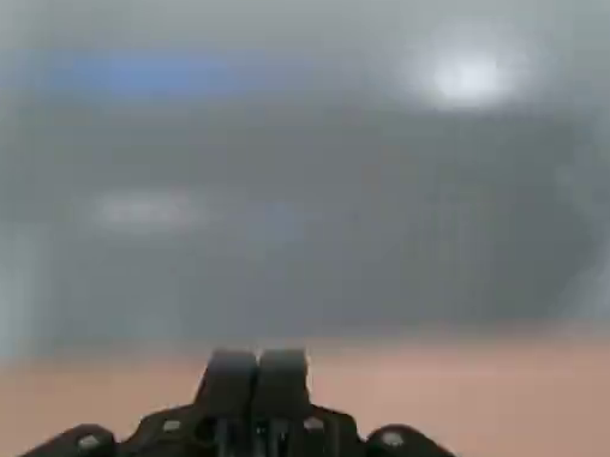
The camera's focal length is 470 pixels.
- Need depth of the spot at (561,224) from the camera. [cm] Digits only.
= 38.0
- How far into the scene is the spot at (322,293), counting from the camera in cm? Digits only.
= 39.4
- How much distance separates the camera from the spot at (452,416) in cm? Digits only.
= 40.7
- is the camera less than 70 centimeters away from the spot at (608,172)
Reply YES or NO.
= YES
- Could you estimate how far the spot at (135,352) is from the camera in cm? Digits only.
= 41.2
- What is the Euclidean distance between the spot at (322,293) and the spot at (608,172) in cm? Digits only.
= 24.7
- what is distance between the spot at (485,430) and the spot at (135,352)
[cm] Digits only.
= 31.6
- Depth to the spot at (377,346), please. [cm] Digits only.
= 40.2
